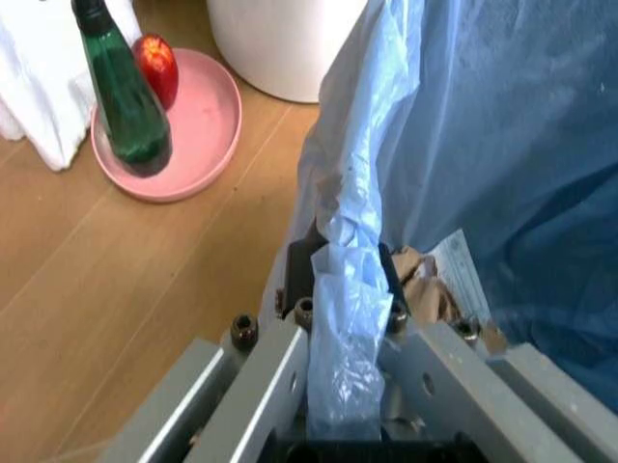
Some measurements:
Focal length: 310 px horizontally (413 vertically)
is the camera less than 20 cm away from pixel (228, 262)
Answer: no
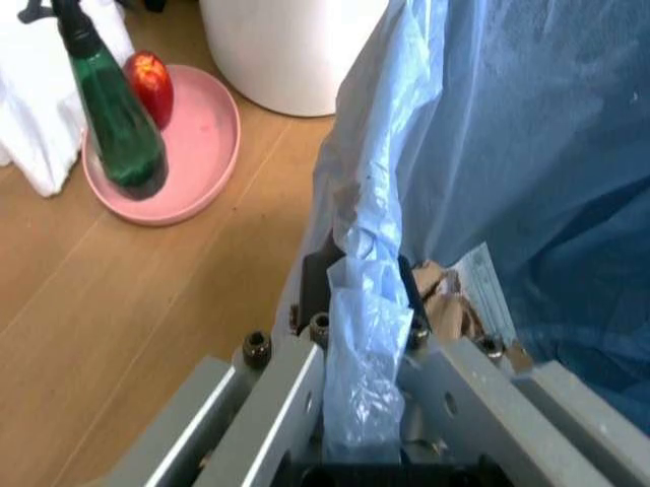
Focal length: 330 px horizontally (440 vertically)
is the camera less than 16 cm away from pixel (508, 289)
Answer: no
